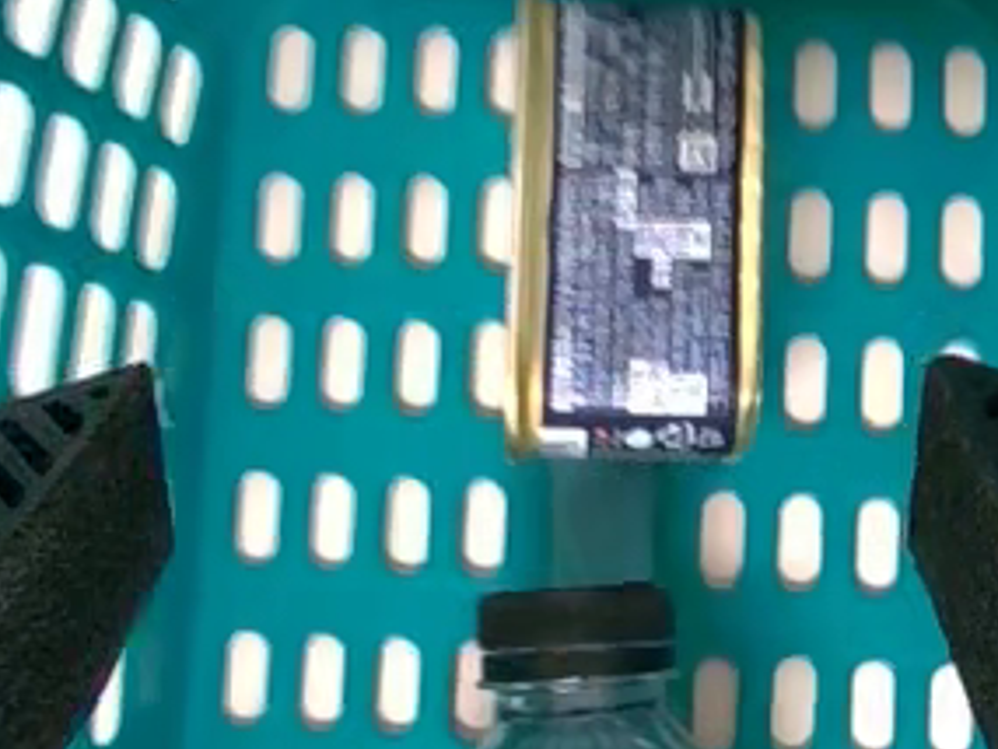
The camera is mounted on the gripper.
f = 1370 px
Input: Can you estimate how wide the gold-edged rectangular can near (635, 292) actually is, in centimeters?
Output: roughly 5 centimeters
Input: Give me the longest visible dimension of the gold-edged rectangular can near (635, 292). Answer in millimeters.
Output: roughly 91 millimeters
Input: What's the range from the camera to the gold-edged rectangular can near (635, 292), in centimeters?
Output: roughly 27 centimeters
